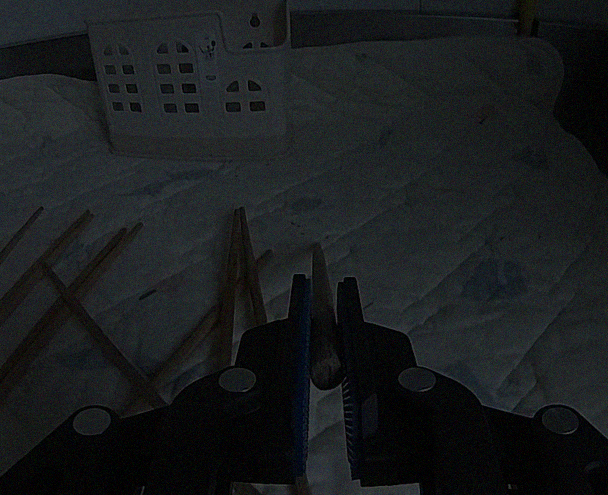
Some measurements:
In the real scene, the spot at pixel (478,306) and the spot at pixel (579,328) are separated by 6.6 centimetres, point to point.
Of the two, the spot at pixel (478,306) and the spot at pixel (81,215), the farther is the spot at pixel (81,215).
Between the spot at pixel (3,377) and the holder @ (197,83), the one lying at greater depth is the holder @ (197,83).
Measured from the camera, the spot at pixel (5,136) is 49.7 centimetres away.
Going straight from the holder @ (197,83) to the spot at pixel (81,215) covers 15.3 centimetres.
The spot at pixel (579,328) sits 24.4 centimetres from the camera.
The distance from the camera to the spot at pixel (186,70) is 38.0 centimetres.
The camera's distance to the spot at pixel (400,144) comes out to 43.8 centimetres.
